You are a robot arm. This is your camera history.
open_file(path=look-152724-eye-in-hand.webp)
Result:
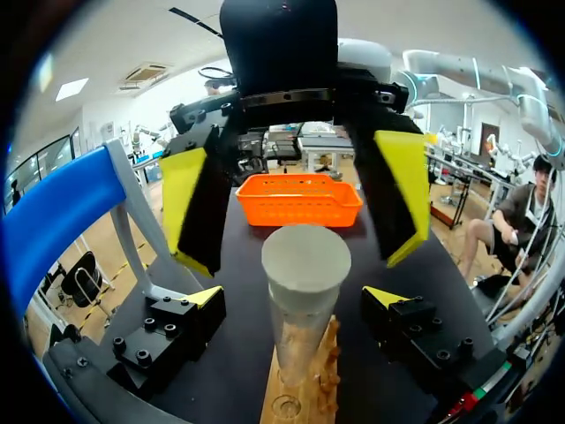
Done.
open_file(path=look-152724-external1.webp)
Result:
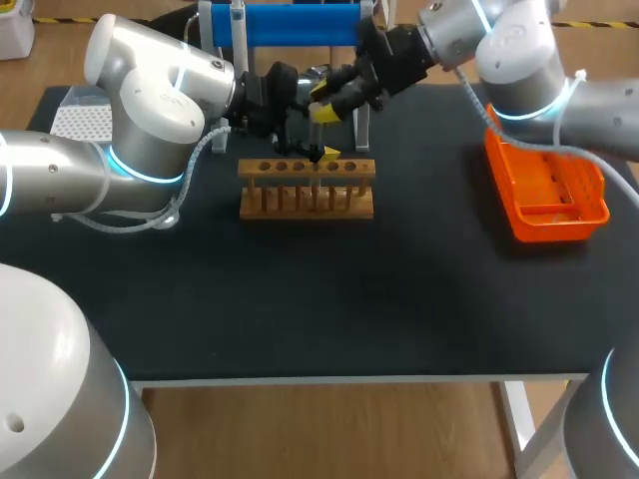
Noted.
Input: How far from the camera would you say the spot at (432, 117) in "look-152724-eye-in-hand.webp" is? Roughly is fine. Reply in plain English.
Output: Estimated at 3.53 metres.
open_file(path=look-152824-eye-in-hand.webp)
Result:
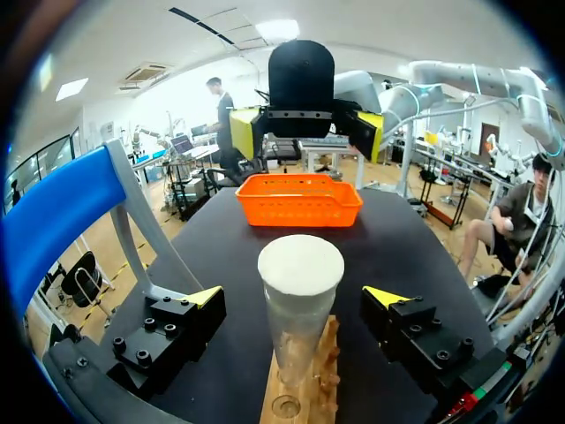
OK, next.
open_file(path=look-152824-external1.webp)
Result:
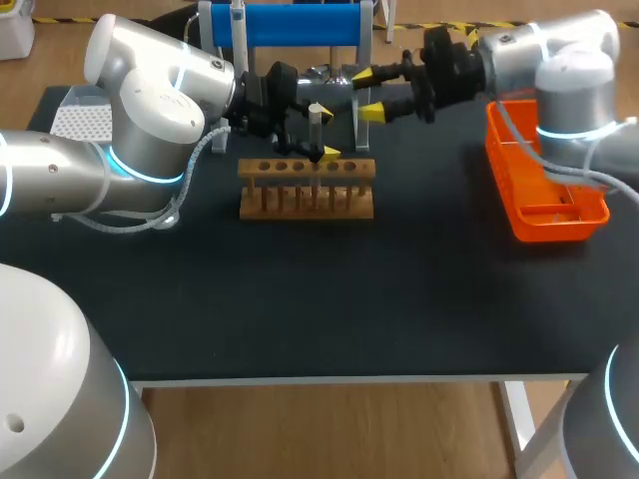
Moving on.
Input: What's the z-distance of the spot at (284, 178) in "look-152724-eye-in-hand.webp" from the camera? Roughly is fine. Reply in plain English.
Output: Roughly 0.53 metres from the viewpoint.
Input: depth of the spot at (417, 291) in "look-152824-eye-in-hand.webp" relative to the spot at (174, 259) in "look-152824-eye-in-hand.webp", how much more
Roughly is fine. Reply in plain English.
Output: Roughly 0.07 metres.
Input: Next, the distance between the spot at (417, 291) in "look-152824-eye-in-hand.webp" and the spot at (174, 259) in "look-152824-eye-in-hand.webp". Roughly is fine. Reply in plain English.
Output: Around 0.39 metres.
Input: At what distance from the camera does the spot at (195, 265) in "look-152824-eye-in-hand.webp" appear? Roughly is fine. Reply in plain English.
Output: Around 0.35 metres.
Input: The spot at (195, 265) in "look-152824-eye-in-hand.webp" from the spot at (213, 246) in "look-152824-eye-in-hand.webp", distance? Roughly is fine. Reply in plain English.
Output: Around 0.06 metres, point to point.
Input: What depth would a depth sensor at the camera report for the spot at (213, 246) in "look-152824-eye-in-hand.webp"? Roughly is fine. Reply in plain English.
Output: About 0.40 metres from the camera.
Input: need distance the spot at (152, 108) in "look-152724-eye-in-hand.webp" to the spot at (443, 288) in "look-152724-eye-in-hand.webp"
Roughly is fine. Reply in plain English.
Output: 5.69 metres or so.
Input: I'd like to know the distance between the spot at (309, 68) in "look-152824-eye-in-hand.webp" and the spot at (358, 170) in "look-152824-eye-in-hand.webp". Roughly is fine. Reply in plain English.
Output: About 1.83 metres.
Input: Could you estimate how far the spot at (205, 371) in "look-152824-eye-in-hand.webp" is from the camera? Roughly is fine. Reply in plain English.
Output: Around 0.17 metres.
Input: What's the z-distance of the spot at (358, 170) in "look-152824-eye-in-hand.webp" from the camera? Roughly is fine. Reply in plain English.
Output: Approximately 1.79 metres.
